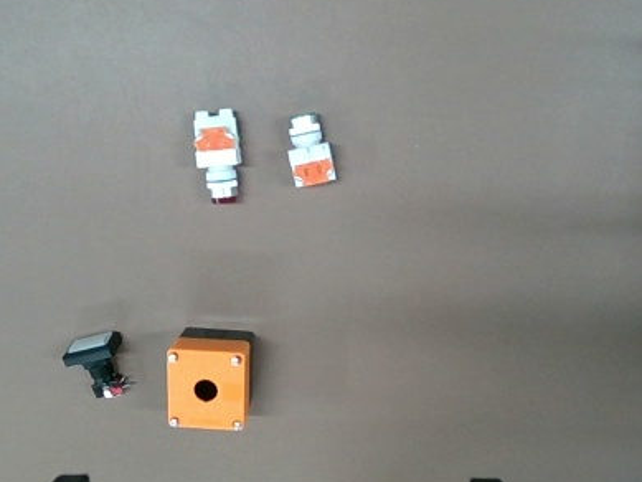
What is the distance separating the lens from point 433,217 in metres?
0.61

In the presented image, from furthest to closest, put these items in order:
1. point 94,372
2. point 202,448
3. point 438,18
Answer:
point 202,448, point 94,372, point 438,18

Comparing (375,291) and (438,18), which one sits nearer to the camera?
(438,18)

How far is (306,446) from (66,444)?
10.00 inches

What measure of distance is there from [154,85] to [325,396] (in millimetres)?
344

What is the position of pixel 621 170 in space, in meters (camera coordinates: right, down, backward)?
(0.279, -0.065, -0.595)

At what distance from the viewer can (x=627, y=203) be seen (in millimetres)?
600

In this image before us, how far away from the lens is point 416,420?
25.46 inches

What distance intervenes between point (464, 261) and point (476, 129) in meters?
0.12

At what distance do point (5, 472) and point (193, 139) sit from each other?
1.363ft

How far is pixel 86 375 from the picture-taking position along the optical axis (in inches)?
25.54

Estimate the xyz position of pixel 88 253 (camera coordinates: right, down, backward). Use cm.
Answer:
(-22.8, 1.2, -62.5)

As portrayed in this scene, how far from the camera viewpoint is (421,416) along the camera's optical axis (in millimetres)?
646

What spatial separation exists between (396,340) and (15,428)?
411mm

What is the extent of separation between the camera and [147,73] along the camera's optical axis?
59.1 centimetres

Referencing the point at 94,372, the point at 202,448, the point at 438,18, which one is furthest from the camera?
the point at 202,448

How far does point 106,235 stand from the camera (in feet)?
2.04

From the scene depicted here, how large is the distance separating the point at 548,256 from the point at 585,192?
0.07 m

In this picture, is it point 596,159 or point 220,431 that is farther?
point 220,431

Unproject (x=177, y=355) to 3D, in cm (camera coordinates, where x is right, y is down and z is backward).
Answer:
(-13.0, 10.4, -57.6)

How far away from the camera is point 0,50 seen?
59.2 cm

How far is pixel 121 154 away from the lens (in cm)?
60.6

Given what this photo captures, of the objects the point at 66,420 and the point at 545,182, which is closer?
the point at 545,182
